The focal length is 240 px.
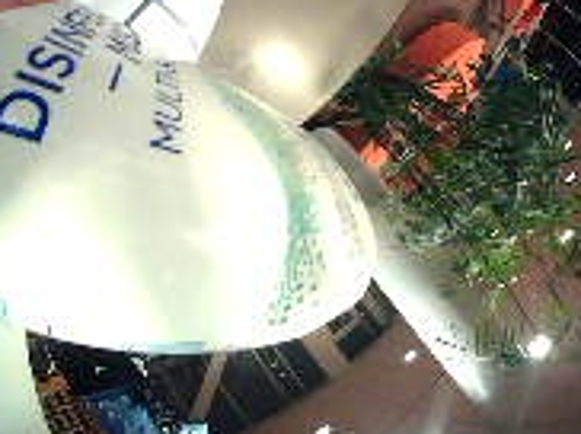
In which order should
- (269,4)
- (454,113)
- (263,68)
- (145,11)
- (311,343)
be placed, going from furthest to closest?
(311,343) → (454,113) → (263,68) → (269,4) → (145,11)

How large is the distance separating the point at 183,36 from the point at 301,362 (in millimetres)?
5433

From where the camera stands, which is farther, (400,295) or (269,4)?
(400,295)

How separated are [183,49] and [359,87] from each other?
1.043 m

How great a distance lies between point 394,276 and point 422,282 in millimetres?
180

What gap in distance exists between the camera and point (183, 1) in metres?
0.117

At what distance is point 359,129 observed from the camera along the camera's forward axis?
1944 mm

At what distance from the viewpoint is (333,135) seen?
1.763 meters

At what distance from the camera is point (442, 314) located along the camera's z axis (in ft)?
4.266

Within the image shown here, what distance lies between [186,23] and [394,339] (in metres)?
6.008

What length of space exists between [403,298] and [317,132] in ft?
4.371

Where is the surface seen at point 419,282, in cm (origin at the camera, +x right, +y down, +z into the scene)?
(76.4, 42.7, 137.6)

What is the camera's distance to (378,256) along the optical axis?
1541mm

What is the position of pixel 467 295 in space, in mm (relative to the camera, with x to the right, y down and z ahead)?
(1041, 532, 1264)

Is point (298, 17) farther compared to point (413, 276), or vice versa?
point (413, 276)

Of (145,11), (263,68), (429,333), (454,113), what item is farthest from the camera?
(429,333)

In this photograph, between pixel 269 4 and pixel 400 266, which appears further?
pixel 400 266

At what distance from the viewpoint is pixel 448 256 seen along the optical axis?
1380 millimetres

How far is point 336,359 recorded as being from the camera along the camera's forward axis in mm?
4613

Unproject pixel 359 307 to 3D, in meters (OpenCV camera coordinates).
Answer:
(1.569, 2.168, 5.563)

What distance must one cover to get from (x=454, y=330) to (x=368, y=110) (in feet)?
4.485

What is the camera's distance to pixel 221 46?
19.4 centimetres

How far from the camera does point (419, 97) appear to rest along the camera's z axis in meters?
0.877
